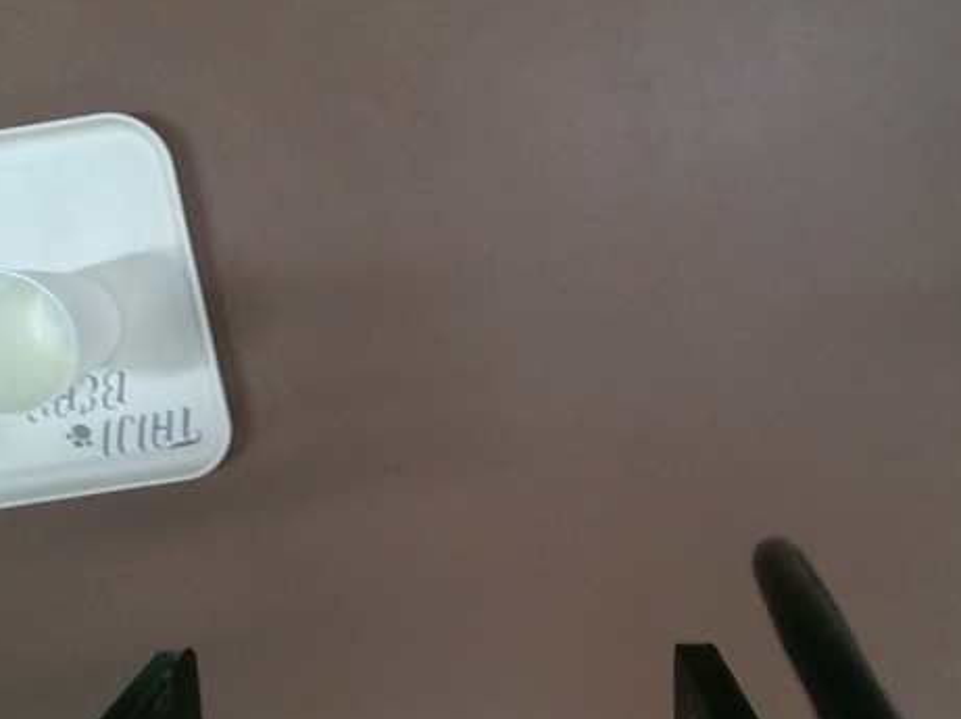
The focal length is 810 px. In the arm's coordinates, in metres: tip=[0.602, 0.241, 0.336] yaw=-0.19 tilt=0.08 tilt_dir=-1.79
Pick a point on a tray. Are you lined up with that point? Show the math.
Tray: pixel (88, 174)
Where the gripper would land: (466, 353)
Offset right in the picture ≈ -0.219 m
Offset up in the picture ≈ 0.110 m
Picture right, in the arm's axes = (cos(yaw), sin(yaw)) = (cos(-0.19), sin(-0.19)) = (0.982, -0.189)
Picture up, in the arm's axes = (-sin(yaw), cos(yaw)) = (0.189, 0.982)
Move = offset right × picture right + offset up × picture up = -0.219 × (0.982, -0.189) + 0.110 × (0.189, 0.982) = (-0.194, 0.149) m
New position = tip + move = (0.602, 0.241) + (-0.194, 0.149) = (0.408, 0.390) m
Distance to move = √((-0.194)² + 0.149²) = 0.245 m
Lined up (within 0.02 m)? 0.245 ≥ 0.02, so no
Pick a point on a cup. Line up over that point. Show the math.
Cup: pixel (5, 336)
Where the gripper would land: (466, 353)
Offset right in the picture ≈ -0.267 m
Offset up in the picture ≈ 0.018 m
Picture right, in the arm's axes = (cos(yaw), sin(yaw)) = (cos(-0.19), sin(-0.19)) = (0.982, -0.189)
Picture up, in the arm's axes = (-sin(yaw), cos(yaw)) = (0.189, 0.982)
Move = offset right × picture right + offset up × picture up = -0.267 × (0.982, -0.189) + 0.018 × (0.189, 0.982) = (-0.259, 0.068) m
New position = tip + move = (0.602, 0.241) + (-0.259, 0.068) = (0.343, 0.309) m
Distance to move = √((-0.259)² + 0.068²) = 0.268 m
Lined up to begin with (within 0.02 m)? 0.268 ≥ 0.02, so no
